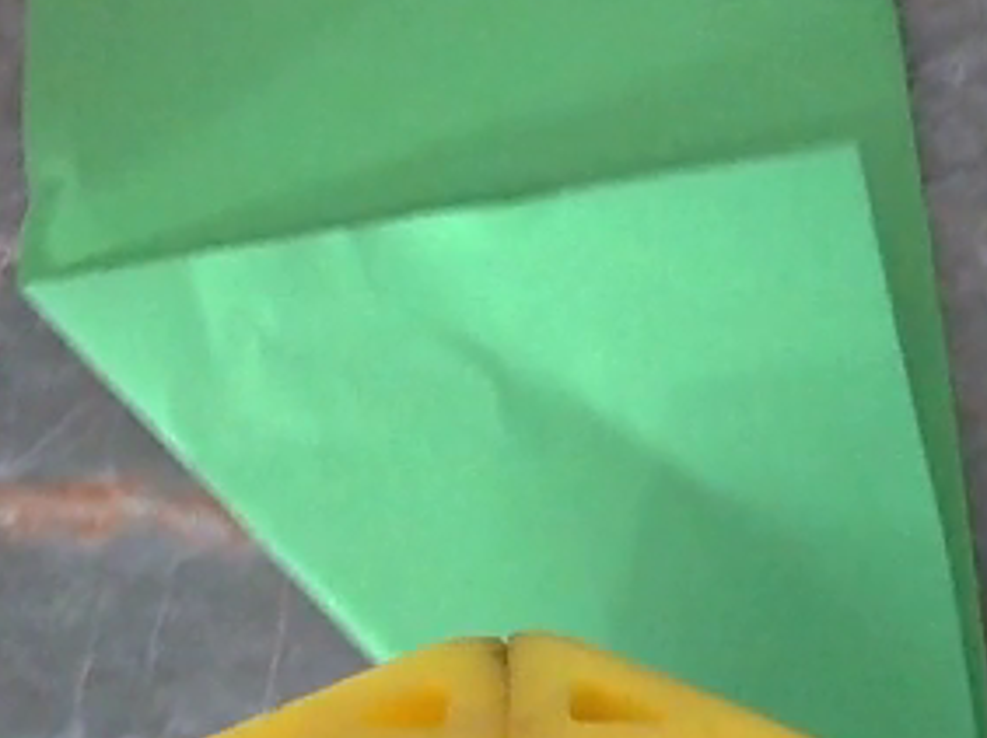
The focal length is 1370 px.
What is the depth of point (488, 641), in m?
0.090
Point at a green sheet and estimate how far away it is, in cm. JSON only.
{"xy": [474, 169], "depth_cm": 14.2}
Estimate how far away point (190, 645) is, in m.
0.139
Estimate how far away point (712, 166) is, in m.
0.134
